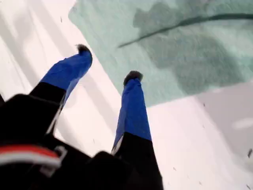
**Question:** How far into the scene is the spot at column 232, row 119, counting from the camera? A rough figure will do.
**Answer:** 22 cm

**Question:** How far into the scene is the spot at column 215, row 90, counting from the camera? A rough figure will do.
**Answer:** 23 cm

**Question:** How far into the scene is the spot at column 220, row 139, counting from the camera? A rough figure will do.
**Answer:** 24 cm

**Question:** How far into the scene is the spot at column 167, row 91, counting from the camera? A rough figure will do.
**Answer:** 26 cm

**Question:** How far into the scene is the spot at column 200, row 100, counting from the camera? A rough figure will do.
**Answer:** 24 cm

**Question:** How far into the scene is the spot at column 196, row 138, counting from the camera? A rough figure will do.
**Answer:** 26 cm

